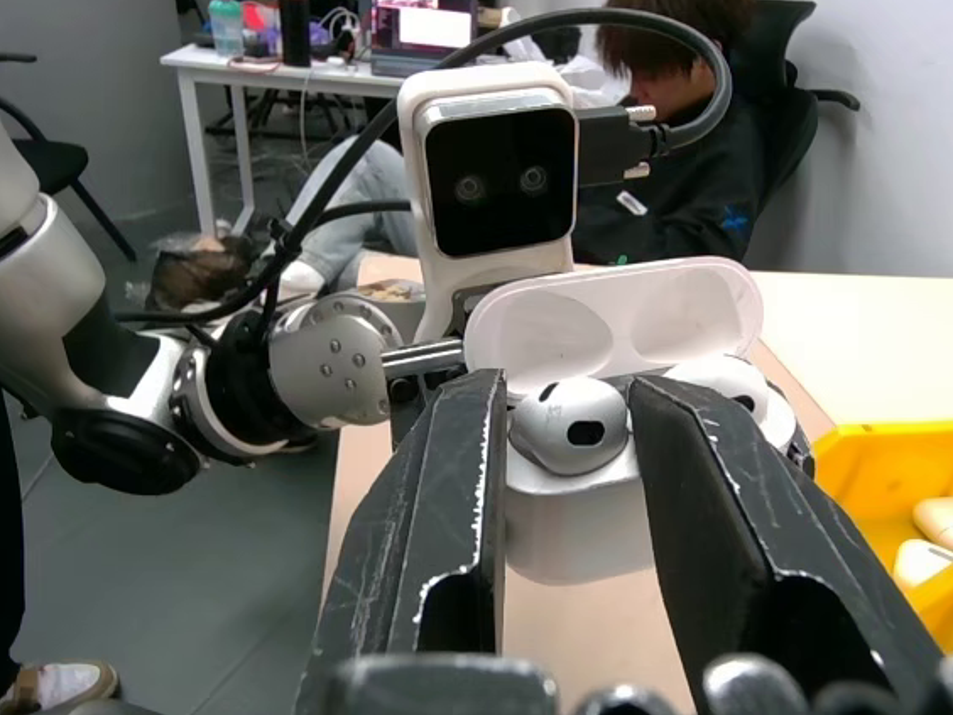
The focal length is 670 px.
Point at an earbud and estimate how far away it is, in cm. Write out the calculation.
Location: (570, 426)
Opposite edges: (569, 379), (569, 474)
Size in pixels = 474 - 379 = 95 px
Actual size: about 1.6 cm
Distance = focal length * actual size / size in pixels = 670 * 1.6 / 95 = 11.3 cm
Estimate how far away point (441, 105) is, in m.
0.170
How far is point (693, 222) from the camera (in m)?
0.953
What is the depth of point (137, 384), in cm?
30.5
